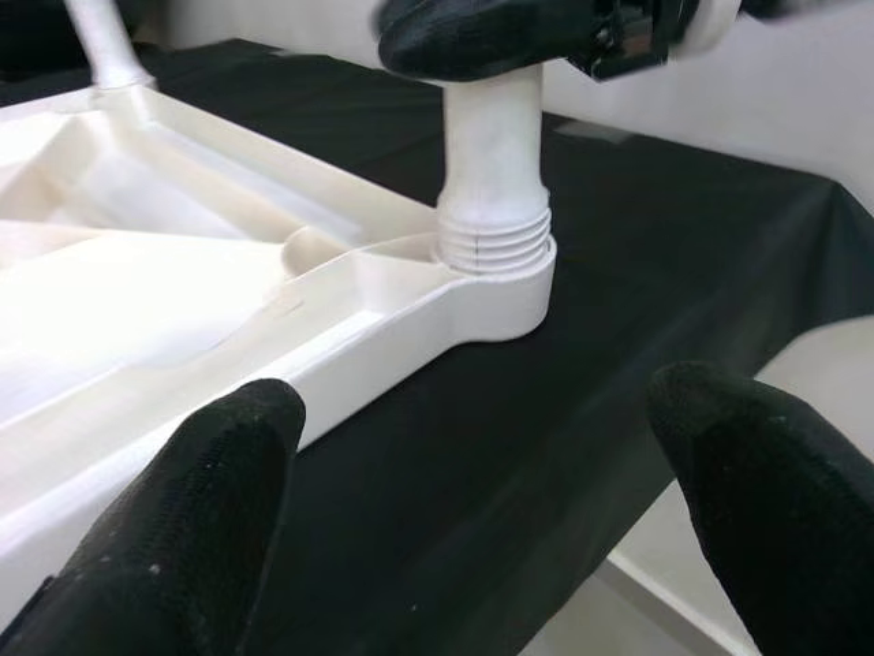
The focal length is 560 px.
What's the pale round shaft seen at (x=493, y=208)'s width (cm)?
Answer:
Around 3.6 centimeters.
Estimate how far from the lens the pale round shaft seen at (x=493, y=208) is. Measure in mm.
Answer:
Around 213 millimeters.
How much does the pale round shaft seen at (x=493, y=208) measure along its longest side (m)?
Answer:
Around 0.074 meters.
